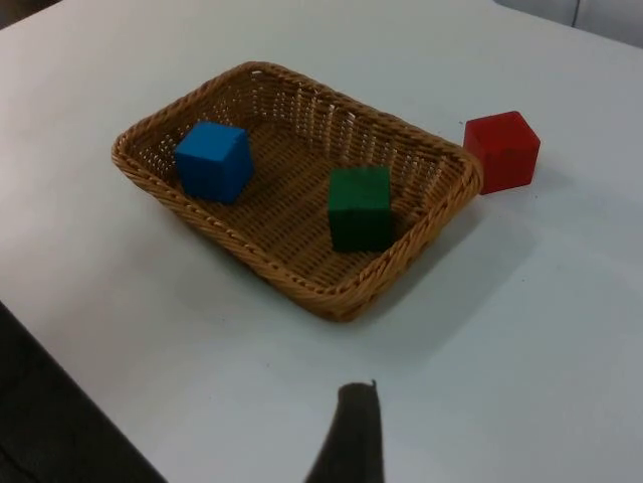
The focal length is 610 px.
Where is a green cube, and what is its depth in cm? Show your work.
Pixel: (360, 207)
Opposite edges: (356, 167), (364, 252)
Span in the image = √((364 - 356)² + (252 - 167)²) = 85 px
Real span ≈ 7.0 cm
Distance from the camera = focal length · real span / span in the image = 610 · 7.0 / 85 = 50.2 cm
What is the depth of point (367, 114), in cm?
54.6
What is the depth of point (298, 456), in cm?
40.7
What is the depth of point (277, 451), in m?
0.41
